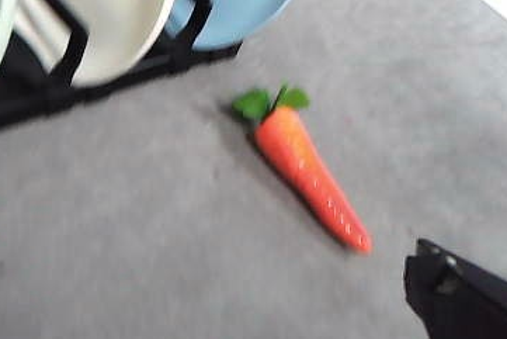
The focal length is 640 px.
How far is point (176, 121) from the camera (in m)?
0.561
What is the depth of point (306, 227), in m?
0.525
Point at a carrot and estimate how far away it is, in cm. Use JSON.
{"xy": [281, 137], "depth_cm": 54.5}
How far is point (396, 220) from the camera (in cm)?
56.8
